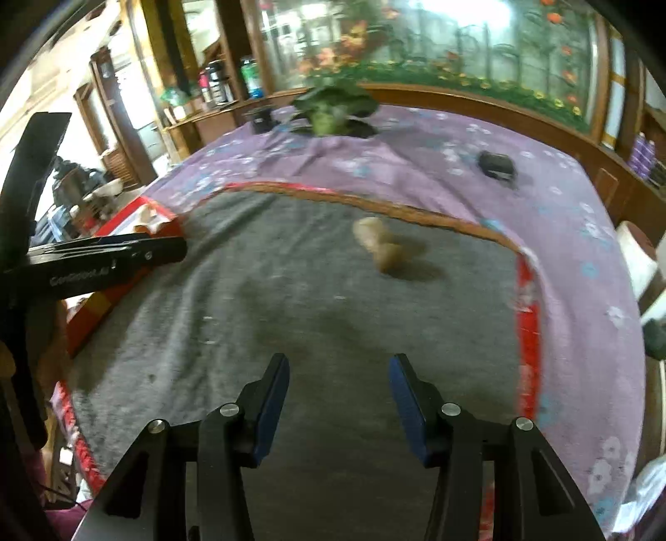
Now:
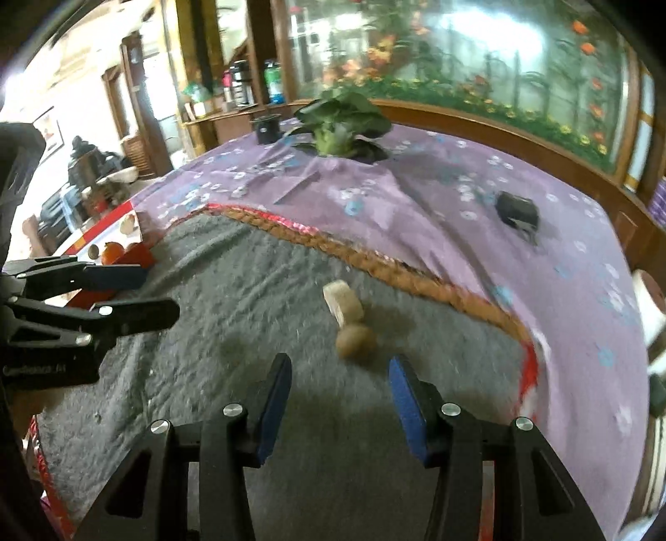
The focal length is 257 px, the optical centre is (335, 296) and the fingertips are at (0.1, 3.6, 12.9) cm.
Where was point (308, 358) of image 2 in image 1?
[352, 278]
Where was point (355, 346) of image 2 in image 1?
[392, 258]
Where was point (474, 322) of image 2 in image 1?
[475, 239]
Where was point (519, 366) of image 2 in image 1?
[515, 266]
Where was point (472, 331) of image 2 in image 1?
[475, 246]
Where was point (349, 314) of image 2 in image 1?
[381, 238]
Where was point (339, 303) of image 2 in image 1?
[372, 231]
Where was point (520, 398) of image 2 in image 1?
[520, 289]
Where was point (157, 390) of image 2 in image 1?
[216, 332]
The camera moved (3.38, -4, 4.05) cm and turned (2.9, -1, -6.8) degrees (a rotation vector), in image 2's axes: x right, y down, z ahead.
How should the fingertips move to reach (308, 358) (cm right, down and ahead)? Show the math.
Match in image 1: (352, 278)
Lens distortion: small
Corrected for the turn = (352, 278) rotated by (-2.9, 1, 6.8) degrees = (358, 293)
Shift in y = 293 − 358 = -65 px
Pixels from centre = 293 − 296 = -3 px
Depth = (focal length × move down − pixels from centre × move ahead) ÷ shift = (257 × (-4) − (-3) × 4.05) ÷ (-65) = (-1028 − (-12.15)) ÷ (-65) = -1015.85 ÷ (-65) = 15.6 cm
Right of the camera = (x − centre x) × depth ÷ focal length = (308 − 335) × 15.6 ÷ 257 = -1.6 cm
Down from the camera = (y − centre y) × depth ÷ focal length = (358 − 296) × 15.6 ÷ 257 = 3.8 cm
Offset = (right, down, depth) − fingertips = (-1.6, 3.8, 15.6) − (0.1, 3.6, 12.9) = (-1.7, 0.2, 2.7) cm
Between the fingers? no
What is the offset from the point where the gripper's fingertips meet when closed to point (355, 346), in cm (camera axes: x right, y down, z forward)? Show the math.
Match in image 1: (392, 258)
Lens distortion: small
Corrected for the turn = (392, 258) rotated by (-2.9, 1, 6.8) degrees = (400, 278)
Shift in y = 278 − 346 = -68 px
Pixels from centre = 278 − 296 = -18 px
Depth = (focal length × move down − pixels from centre × move ahead) ÷ shift = (257 × (-4) − (-18) × 4.05) ÷ (-68) = (-1028 − (-72.9)) ÷ (-68) = -955.1 ÷ (-68) = 14.0 cm
Right of the camera = (x − centre x) × depth ÷ focal length = (355 − 335) × 14.0 ÷ 257 = 1.1 cm
Down from the camera = (y − centre y) × depth ÷ focal length = (346 − 296) × 14.0 ÷ 257 = 2.7 cm
Offset = (right, down, depth) − fingertips = (1.1, 2.7, 14.0) − (0.1, 3.6, 12.9) = (1.0, -0.9, 1.1) cm
Between the fingers? maybe
